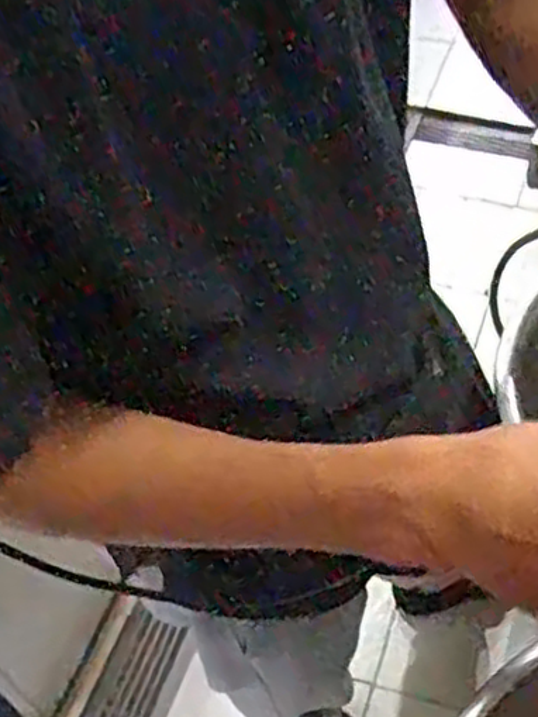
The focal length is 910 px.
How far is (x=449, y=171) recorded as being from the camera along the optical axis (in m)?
2.178

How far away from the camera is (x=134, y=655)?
131.6cm

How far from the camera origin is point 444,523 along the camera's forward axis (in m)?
0.370

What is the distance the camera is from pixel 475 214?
6.878 ft

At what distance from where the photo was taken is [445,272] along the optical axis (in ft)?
6.055

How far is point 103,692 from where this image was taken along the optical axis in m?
1.317

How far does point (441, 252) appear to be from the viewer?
1.864 m

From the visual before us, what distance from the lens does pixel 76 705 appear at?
4.287 ft

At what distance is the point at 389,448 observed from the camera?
0.380 metres
